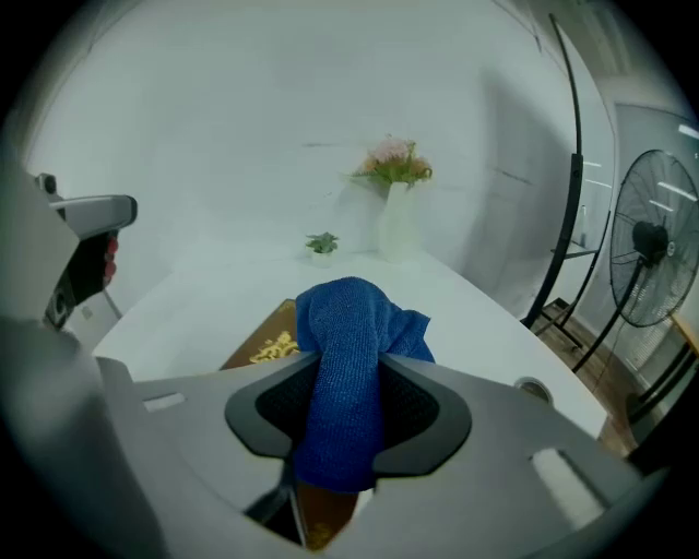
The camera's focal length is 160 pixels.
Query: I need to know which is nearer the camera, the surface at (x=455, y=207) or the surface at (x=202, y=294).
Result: surface at (x=202, y=294)
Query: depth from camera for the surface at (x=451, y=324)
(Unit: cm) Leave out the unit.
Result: 23.6
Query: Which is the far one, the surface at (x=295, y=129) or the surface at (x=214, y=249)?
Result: surface at (x=214, y=249)
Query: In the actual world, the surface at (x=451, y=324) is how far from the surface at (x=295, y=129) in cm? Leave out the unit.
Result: 55.6
